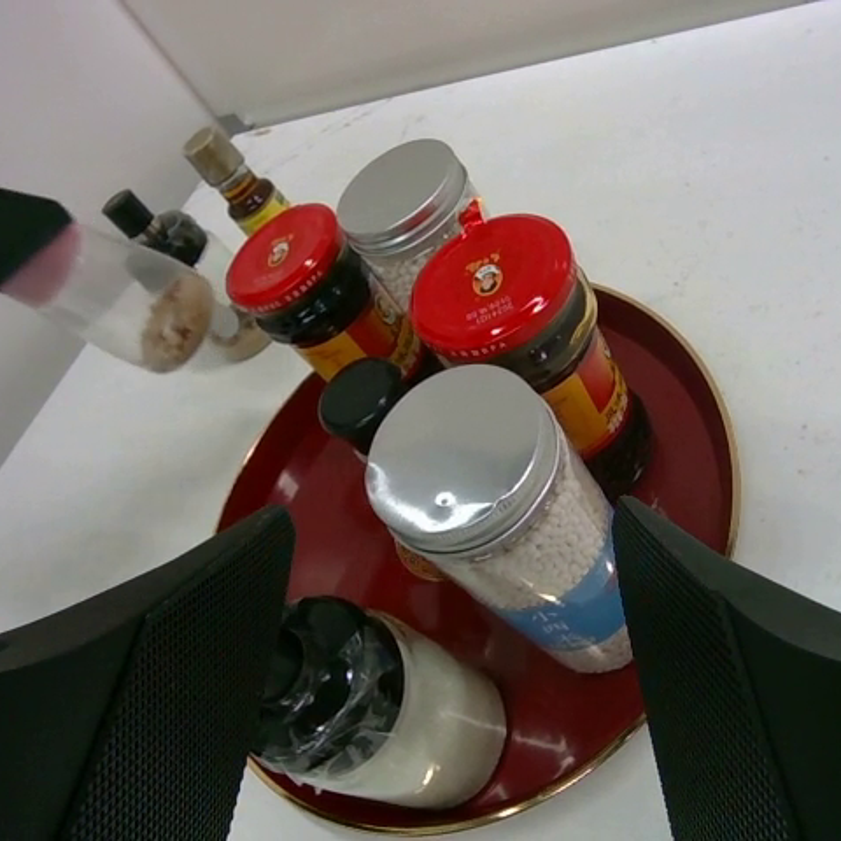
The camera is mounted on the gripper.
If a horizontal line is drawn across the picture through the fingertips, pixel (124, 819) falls below it.
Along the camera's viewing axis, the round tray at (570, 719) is 29.0 cm out.
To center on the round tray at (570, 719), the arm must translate right.
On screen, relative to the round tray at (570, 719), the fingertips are higher.
